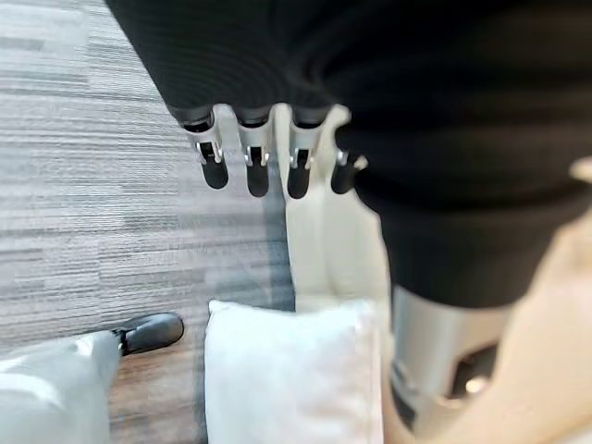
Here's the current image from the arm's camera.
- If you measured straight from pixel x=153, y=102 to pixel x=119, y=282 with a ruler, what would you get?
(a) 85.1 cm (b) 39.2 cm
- (b) 39.2 cm
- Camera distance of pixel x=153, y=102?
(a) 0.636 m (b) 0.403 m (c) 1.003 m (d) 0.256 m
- (a) 0.636 m
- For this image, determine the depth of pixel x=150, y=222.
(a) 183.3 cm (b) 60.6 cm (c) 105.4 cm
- (b) 60.6 cm
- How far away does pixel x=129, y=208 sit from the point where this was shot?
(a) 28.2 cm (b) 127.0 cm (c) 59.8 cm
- (c) 59.8 cm
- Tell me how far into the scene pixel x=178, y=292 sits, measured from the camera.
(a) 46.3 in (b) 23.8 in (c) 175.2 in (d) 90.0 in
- (b) 23.8 in
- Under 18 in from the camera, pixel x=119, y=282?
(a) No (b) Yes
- (a) No
